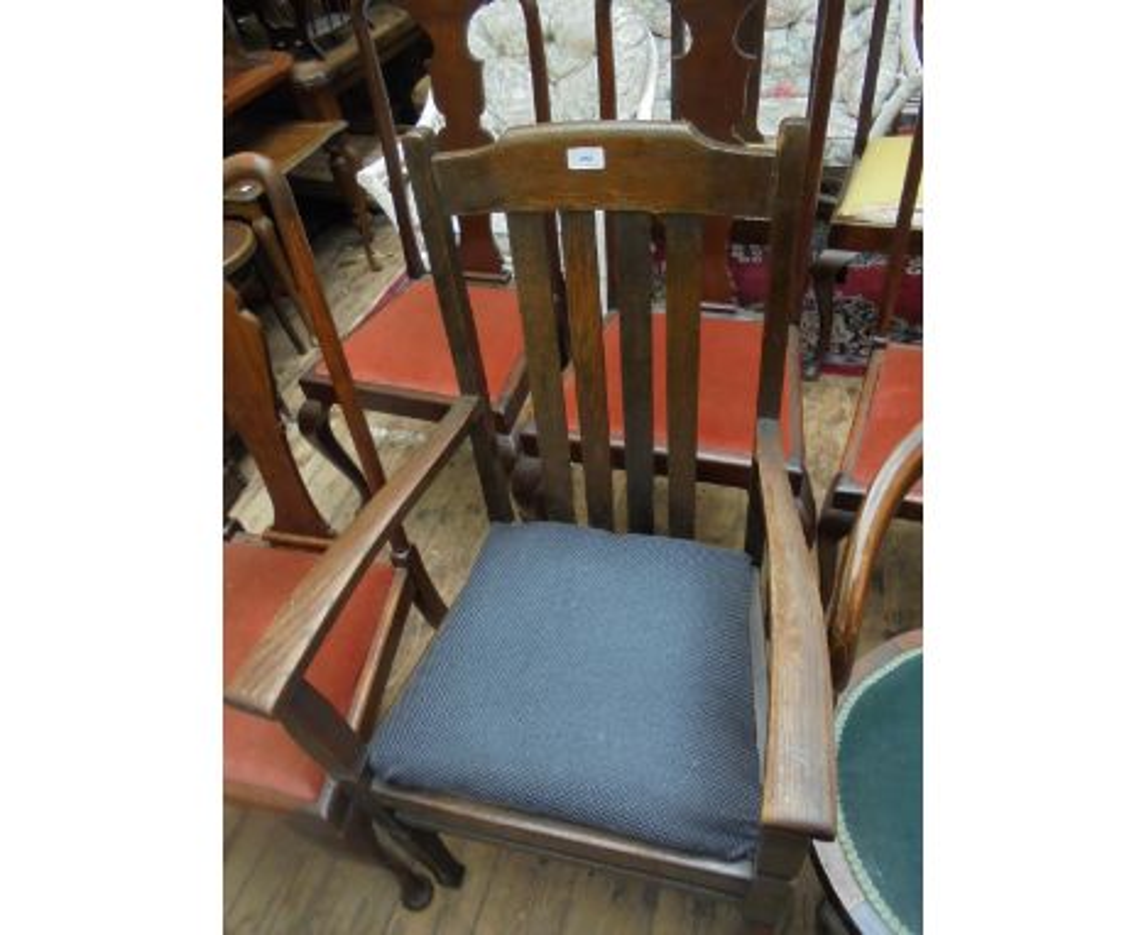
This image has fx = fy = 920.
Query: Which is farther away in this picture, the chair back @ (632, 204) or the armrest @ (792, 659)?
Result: The chair back.
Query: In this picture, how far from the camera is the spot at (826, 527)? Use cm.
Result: 154.1 centimeters.
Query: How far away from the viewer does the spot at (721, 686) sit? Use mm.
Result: 1218 millimeters.
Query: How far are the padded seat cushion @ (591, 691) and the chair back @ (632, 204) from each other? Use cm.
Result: 64.5 centimeters.
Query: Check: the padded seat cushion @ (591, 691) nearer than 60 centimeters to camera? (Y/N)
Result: N.
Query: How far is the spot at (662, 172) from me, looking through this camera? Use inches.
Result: 46.1 inches.
